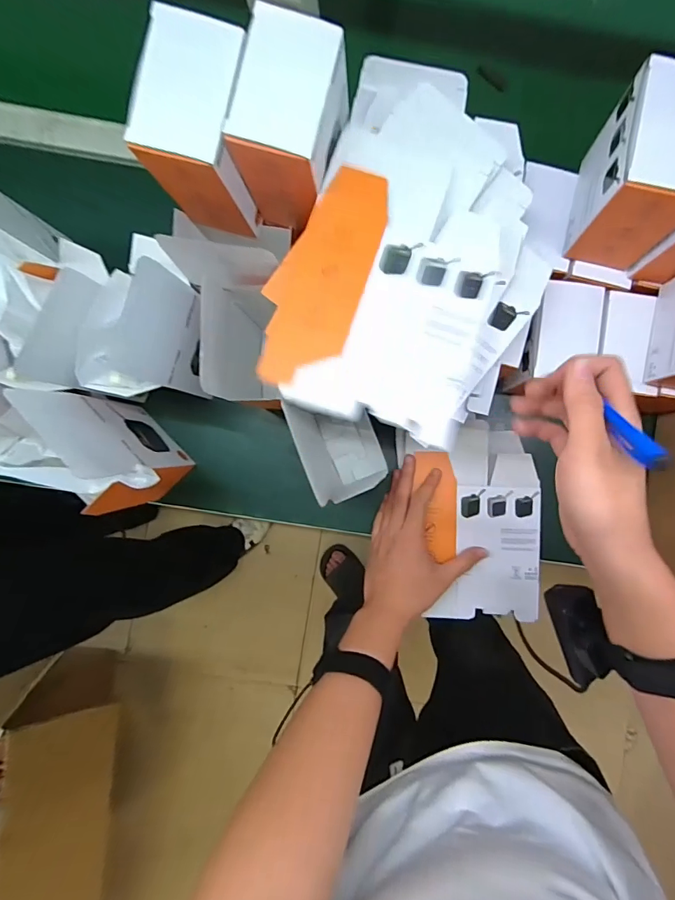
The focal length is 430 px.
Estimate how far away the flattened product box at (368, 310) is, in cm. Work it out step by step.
Edges: (383, 177), (311, 410)
Physical size ≈ 19.5 cm
Size in the image = √((383 − 311)² + (410 − 177)²) = 244 px
Distance = focal length × physical size / size in the image = 430 × 19.5 / 244 = 34.4 cm
